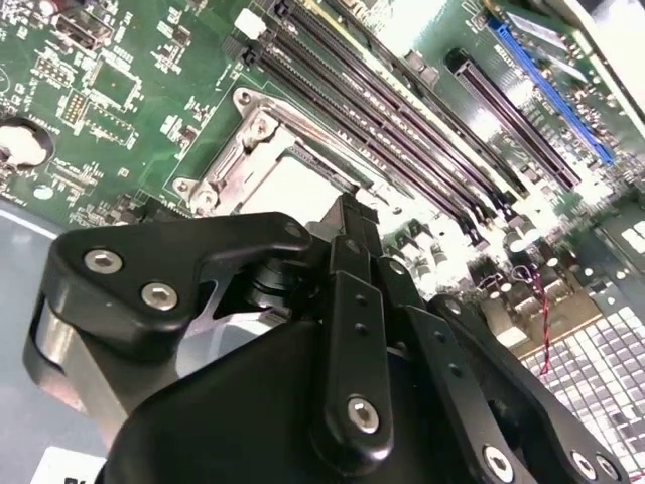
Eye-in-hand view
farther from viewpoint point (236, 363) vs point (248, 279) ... point (248, 279)
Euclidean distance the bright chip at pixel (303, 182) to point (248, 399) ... 134 mm
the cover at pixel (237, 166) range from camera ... 184 mm
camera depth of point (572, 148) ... 190 mm
